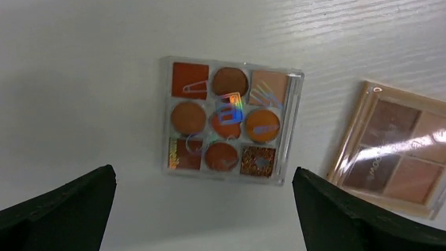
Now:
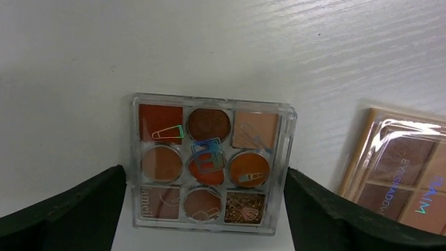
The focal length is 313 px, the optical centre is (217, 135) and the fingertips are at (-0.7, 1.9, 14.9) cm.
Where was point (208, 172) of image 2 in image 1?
[227, 126]
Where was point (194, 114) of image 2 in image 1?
[218, 73]
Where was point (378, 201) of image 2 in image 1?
[369, 162]
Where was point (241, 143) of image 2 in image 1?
[257, 100]
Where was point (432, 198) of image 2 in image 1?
[416, 164]
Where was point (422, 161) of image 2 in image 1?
[408, 128]
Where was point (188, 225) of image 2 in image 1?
[208, 175]
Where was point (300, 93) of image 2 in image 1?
[308, 60]
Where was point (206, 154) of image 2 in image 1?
[226, 110]
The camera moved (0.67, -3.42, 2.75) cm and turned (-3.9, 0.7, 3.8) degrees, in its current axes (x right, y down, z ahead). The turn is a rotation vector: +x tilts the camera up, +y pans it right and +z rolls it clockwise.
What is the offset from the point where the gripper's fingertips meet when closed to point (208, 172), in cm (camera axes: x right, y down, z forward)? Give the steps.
Same point in image 1: (227, 126)
Lens distortion: small
Corrected for the turn = (227, 126) rotated by (3.9, -0.7, -3.8) degrees = (222, 104)
Shift in y = 104 - 172 = -68 px
Pixels from centre = 104 - 135 = -31 px
Depth = (focal length * move down - pixels from centre * move ahead) / shift = (313 * (-3.42) - (-31) * 2.75) / (-68) = (-1070.46 - (-85.25)) / (-68) = -985.21 / (-68) = 14.5 cm
Right of the camera = (x - centre x) * depth / focal length = (208 - 217) * 14.5 / 313 = -0.4 cm
Down from the camera = (y - centre y) * depth / focal length = (172 - 135) * 14.5 / 313 = 1.7 cm
Offset = (right, down, depth) - fingertips = (-0.4, 1.7, 14.5) - (-0.7, 1.9, 14.9) = (0.3, -0.2, -0.4) cm
Would the fingertips close on that exact spot? yes
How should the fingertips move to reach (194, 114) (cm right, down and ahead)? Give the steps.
Same point in image 1: (218, 73)
Lens distortion: small
Corrected for the turn = (218, 73) rotated by (3.9, -0.7, -3.8) degrees = (209, 51)
Shift in y = 51 - 114 = -63 px
Pixels from centre = 51 - 135 = -84 px
Depth = (focal length * move down - pixels from centre * move ahead) / shift = (313 * (-3.42) - (-84) * 2.75) / (-63) = (-1070.46 - (-231)) / (-63) = -839.46 / (-63) = 13.3 cm
Right of the camera = (x - centre x) * depth / focal length = (194 - 217) * 13.3 / 313 = -1.0 cm
Down from the camera = (y - centre y) * depth / focal length = (114 - 135) * 13.3 / 313 = -0.9 cm
Offset = (right, down, depth) - fingertips = (-1.0, -0.9, 13.3) - (-0.7, 1.9, 14.9) = (-0.3, -2.8, -1.6) cm
Would the fingertips close on that exact spot? no
